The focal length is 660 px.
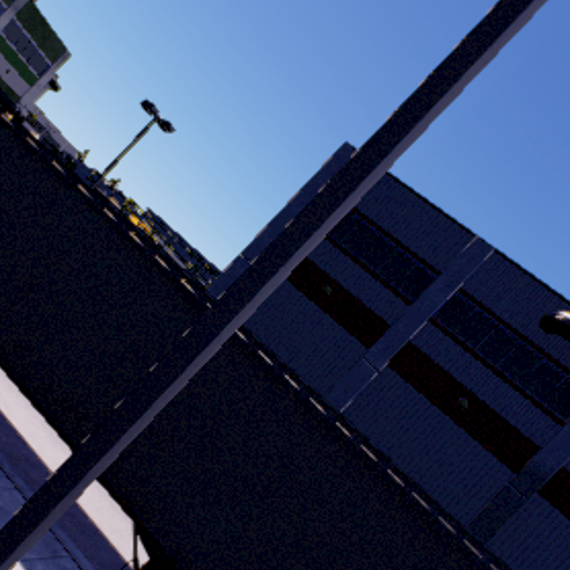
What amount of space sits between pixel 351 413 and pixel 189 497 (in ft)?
71.0

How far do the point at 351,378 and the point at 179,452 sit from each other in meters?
21.7

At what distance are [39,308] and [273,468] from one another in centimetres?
426

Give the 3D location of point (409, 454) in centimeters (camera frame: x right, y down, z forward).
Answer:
(527, 745, 2809)

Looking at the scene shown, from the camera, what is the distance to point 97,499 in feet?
38.1

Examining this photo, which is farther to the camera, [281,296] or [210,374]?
[281,296]

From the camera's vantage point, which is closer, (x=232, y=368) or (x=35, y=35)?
(x=232, y=368)

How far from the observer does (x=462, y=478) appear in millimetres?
27379

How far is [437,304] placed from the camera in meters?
30.0

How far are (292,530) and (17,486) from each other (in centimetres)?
391

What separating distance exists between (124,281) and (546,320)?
76.2 ft

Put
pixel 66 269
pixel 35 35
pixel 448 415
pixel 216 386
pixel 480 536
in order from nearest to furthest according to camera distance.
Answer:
pixel 216 386 → pixel 66 269 → pixel 480 536 → pixel 448 415 → pixel 35 35

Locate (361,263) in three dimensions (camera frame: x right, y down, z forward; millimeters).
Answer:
(3488, -770, 31574)

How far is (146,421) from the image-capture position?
4151 mm

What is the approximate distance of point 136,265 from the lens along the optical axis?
9453 mm

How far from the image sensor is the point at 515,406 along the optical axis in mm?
28066

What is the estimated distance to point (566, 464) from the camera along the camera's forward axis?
2693cm

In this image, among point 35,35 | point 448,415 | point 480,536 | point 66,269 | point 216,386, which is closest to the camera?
point 216,386

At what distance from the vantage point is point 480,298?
29991 millimetres

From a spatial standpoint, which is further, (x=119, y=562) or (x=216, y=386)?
(x=119, y=562)

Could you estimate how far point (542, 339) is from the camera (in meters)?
28.9

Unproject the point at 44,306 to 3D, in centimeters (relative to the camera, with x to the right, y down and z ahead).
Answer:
(-360, 36, 951)

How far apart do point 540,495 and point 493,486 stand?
1792 millimetres
